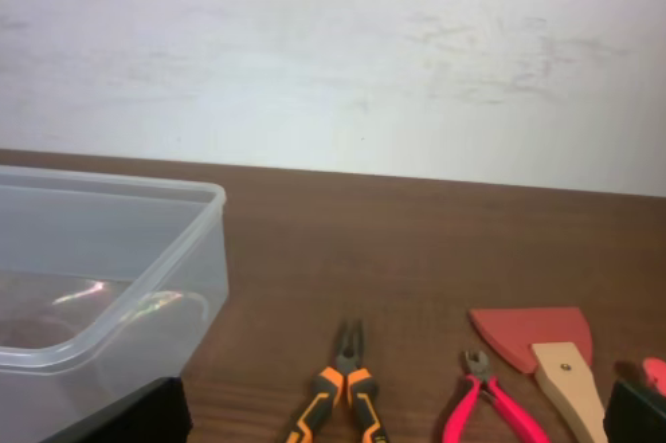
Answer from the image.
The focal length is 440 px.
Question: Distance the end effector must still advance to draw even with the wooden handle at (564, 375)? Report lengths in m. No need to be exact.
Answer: 0.17 metres

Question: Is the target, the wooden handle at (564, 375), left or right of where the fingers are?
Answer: right

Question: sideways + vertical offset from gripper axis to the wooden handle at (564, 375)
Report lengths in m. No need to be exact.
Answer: right: 0.12 metres and down: 0.14 metres

